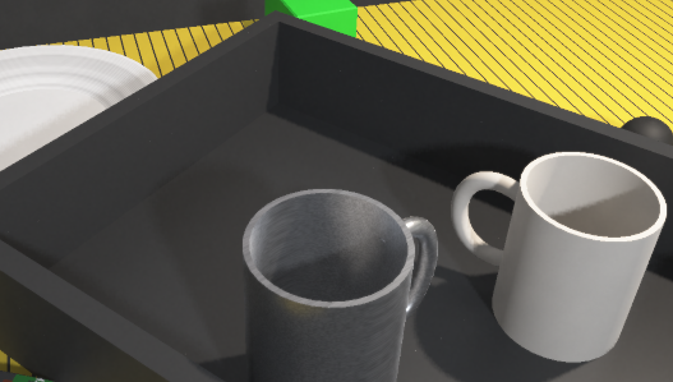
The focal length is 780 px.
Okay, pixel 340,64 versus the mug at 331,343: which one's closer to the camera? the mug at 331,343
what depth is pixel 354,120 at approximately 58.5 cm
Depth of pixel 142,231 from the viewer? approximately 49.5 cm
